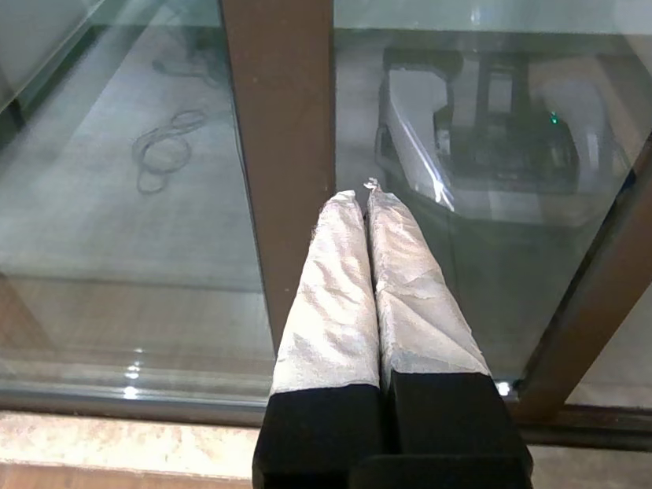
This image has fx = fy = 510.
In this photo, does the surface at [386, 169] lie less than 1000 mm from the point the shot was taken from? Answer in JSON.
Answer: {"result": true}
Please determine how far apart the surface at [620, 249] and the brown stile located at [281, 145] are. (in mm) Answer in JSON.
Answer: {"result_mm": 471}
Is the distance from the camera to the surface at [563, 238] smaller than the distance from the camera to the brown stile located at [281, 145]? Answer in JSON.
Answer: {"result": false}
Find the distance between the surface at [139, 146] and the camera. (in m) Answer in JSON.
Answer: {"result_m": 0.544}
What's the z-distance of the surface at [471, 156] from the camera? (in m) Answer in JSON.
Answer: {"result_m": 0.582}
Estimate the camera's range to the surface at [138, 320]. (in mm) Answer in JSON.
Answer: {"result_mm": 811}
